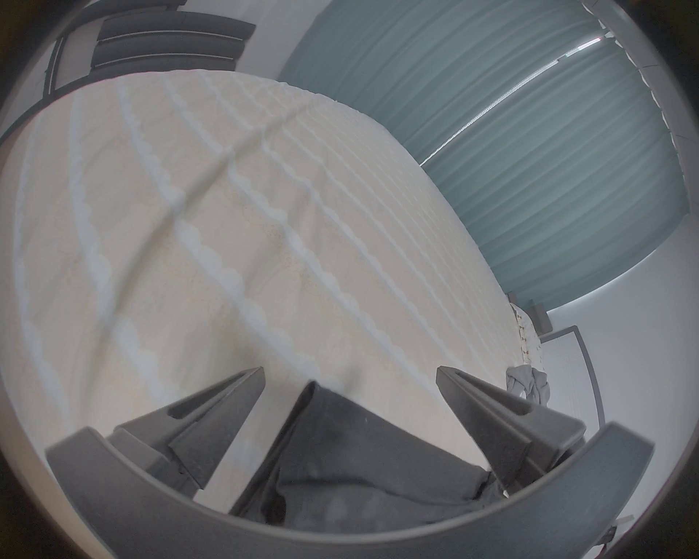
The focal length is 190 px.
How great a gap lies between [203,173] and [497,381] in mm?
703

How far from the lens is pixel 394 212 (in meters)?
0.360

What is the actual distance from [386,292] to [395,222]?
0.560 ft

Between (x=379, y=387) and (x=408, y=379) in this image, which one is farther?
(x=408, y=379)

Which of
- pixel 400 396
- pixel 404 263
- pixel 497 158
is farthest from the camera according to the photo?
pixel 497 158

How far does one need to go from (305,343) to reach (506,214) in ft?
5.284

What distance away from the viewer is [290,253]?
0.561 feet

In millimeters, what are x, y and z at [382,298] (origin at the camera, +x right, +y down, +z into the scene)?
(42, 24, 228)

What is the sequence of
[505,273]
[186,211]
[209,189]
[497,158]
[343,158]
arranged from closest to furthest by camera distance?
[186,211]
[209,189]
[343,158]
[497,158]
[505,273]

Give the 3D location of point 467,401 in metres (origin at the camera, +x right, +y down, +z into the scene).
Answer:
(0.050, 0.051, 0.063)

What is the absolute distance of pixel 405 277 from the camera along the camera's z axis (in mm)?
280

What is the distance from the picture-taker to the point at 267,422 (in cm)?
10.3

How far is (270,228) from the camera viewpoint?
0.541 ft

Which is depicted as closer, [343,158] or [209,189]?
[209,189]

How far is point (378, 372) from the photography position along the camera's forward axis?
17.8 cm

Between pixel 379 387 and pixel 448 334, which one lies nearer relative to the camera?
pixel 379 387

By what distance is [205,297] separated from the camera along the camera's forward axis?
110mm

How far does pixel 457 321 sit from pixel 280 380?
0.350 metres

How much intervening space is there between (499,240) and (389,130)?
1.192m

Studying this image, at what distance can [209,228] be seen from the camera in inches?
5.09

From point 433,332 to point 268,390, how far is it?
24.5 centimetres

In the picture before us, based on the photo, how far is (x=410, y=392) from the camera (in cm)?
19.2

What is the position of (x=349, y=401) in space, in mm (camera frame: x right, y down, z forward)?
(1, 101, 140)
